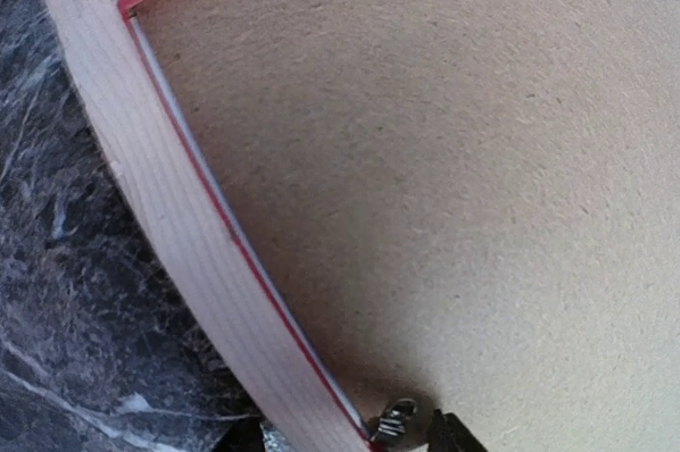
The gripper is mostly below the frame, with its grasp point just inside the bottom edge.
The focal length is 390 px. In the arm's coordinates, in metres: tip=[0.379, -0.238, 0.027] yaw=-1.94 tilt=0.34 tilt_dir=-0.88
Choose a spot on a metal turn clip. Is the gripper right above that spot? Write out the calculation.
Metal turn clip: pixel (395, 417)
Spot straight below the gripper: (346, 435)
Error right in the image: about 0.013 m
Error up in the image: about 0.005 m
Image right, in the arm's axes = (cos(yaw), sin(yaw)) = (cos(-1.94), sin(-1.94)) = (-0.361, -0.933)
Image up, in the arm's axes = (-sin(yaw), cos(yaw)) = (0.933, -0.361)
Move = error right * image right + error up * image up = 0.013 * (-0.361, -0.933) + 0.005 * (0.933, -0.361) = (0.000, -0.014) m
Goal = tip + move = (0.379, -0.238) + (0.000, -0.014) = (0.379, -0.252) m
Length of the move = sqrt(0.000^2 + (-0.014)^2) = 0.014 m
Lined up (within 0.02 m)? 0.014 < 0.02, so yes
